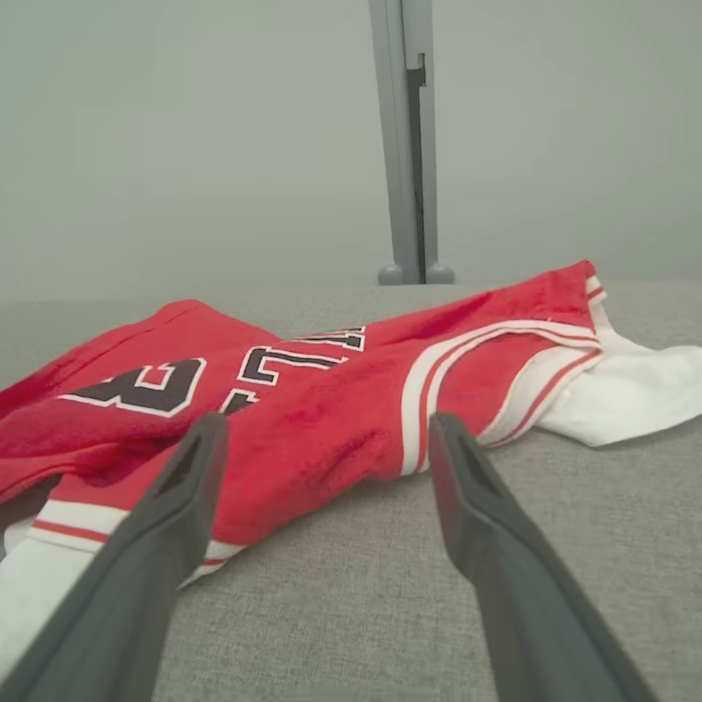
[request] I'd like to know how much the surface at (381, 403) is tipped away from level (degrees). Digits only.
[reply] 14
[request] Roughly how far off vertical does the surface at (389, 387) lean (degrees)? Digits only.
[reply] 77
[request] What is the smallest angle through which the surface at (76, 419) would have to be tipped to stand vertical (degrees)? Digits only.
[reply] 51
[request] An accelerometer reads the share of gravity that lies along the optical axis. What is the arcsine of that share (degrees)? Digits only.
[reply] 31
